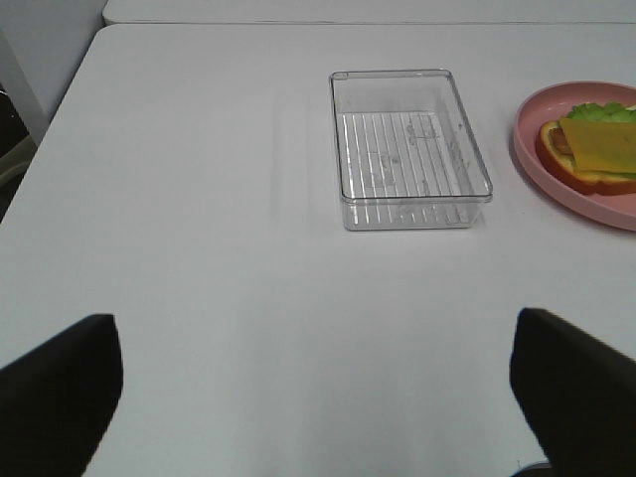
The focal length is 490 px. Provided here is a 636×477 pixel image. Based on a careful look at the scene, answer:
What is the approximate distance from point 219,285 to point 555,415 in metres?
0.342

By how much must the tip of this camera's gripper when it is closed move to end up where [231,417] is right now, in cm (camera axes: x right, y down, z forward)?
(-6.0, 11.0, 22.7)

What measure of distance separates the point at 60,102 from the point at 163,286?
31.2 centimetres

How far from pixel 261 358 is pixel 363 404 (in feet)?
0.273

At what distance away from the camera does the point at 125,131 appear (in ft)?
1.782

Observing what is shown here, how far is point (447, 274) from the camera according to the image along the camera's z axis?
0.429 m

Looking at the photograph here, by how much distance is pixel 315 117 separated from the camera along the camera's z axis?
56.3 cm

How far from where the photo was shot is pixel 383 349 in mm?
382

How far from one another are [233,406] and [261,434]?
0.095 feet

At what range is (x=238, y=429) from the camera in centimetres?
34.3

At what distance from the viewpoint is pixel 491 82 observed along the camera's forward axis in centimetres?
60.9

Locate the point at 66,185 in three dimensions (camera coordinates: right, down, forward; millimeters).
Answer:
(-248, -31, 491)

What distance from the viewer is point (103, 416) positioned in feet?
0.364

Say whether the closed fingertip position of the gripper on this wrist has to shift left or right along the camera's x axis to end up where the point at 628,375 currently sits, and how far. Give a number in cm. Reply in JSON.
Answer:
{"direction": "right", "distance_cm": 5.5}

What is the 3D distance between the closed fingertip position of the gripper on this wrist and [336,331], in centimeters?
27.8

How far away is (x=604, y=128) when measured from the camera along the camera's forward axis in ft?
1.651

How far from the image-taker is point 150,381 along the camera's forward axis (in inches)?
14.37

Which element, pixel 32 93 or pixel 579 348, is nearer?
pixel 579 348

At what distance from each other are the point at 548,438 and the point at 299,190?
397 mm

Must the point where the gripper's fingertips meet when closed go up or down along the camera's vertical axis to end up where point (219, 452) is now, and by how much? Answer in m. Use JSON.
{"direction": "down", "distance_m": 0.127}

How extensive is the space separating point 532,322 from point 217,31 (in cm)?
65.9

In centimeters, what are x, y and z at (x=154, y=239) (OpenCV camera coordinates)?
(-14.7, 2.1, 44.9)

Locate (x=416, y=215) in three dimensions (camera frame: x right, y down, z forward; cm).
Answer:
(9.2, -0.1, 44.8)

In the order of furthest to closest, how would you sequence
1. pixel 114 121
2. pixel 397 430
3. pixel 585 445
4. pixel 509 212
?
pixel 114 121 → pixel 509 212 → pixel 397 430 → pixel 585 445

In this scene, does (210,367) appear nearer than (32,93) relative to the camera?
Yes

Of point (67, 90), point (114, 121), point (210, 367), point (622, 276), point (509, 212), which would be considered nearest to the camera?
point (210, 367)
